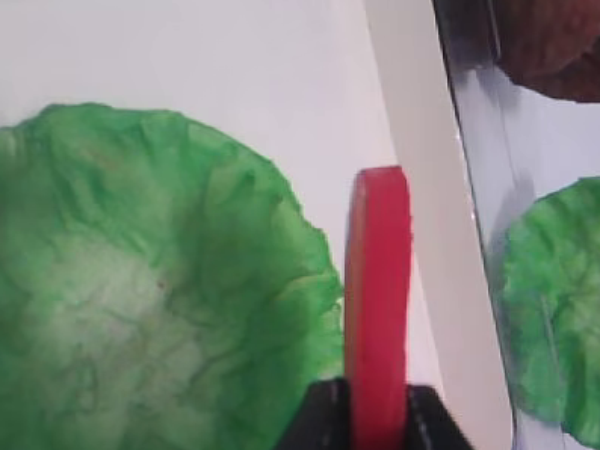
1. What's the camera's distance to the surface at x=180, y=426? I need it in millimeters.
180
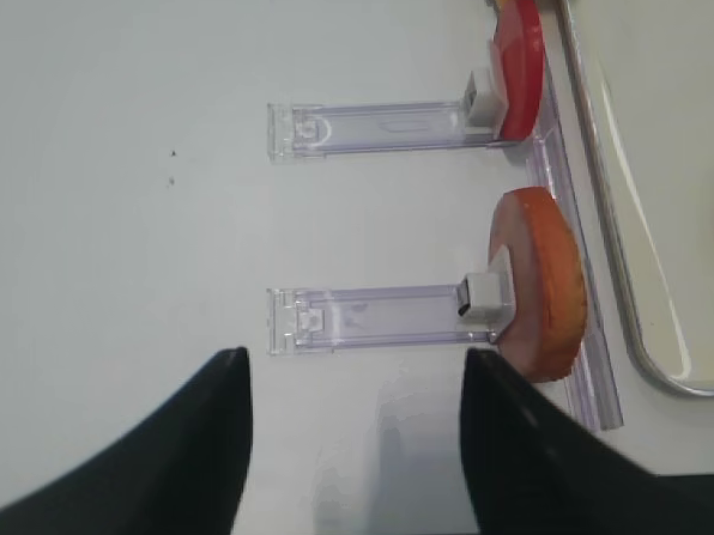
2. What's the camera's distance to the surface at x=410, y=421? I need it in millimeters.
323
